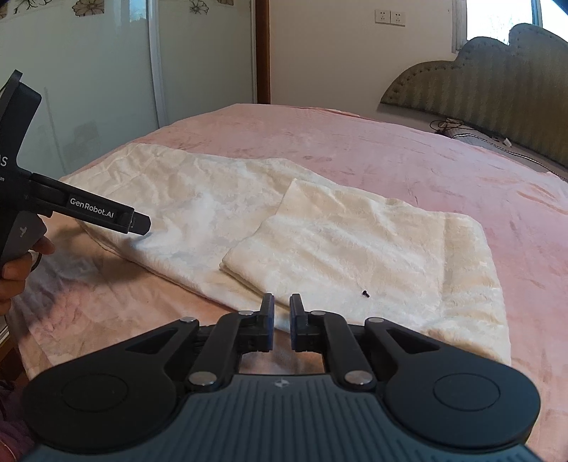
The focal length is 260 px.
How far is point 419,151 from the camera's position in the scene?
1.696ft

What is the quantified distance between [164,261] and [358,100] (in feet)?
5.024

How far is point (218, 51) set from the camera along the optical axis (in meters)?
1.136

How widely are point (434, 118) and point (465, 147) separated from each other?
799 mm

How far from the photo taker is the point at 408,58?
1.086 meters

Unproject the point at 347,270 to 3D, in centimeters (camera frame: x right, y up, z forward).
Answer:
(5.4, -2.7, 21.8)

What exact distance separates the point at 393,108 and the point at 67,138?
1560 mm

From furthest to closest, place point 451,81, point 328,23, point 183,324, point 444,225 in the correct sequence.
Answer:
point 328,23
point 451,81
point 444,225
point 183,324

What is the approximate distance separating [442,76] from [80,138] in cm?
166.9

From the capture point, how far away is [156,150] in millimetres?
402

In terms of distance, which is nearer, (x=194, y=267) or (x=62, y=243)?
(x=194, y=267)

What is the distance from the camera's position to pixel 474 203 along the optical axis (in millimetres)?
342

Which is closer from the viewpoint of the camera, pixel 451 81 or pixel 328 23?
pixel 451 81

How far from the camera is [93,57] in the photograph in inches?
22.40

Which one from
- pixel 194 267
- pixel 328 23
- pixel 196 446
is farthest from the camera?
pixel 328 23

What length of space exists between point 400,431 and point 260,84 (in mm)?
1842

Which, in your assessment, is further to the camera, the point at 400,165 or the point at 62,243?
the point at 400,165

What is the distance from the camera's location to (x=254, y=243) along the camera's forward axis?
0.224 meters

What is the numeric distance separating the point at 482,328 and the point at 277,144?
46.5 cm

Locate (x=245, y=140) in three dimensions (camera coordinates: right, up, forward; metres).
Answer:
(-0.075, 0.203, 0.520)

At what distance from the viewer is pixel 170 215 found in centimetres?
27.7

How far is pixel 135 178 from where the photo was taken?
1.143 feet

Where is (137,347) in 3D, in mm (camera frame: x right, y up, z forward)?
(-45, -33, 68)
